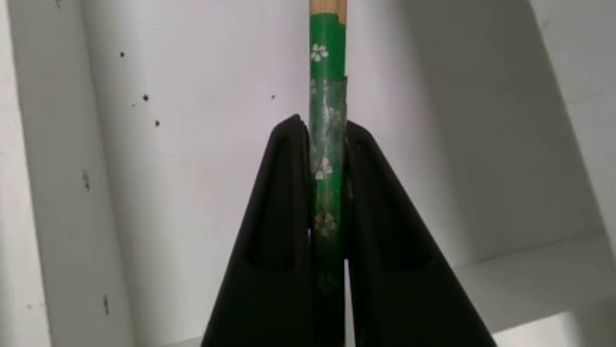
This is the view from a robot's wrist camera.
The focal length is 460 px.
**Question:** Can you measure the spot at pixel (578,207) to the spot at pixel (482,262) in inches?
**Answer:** approx 3.3 inches

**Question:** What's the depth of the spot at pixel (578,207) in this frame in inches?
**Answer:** Roughly 12.5 inches.

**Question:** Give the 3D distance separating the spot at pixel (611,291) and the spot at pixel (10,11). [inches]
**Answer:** It's about 10.0 inches.

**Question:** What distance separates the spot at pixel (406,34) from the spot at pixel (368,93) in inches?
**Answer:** About 2.1 inches, straight-line.

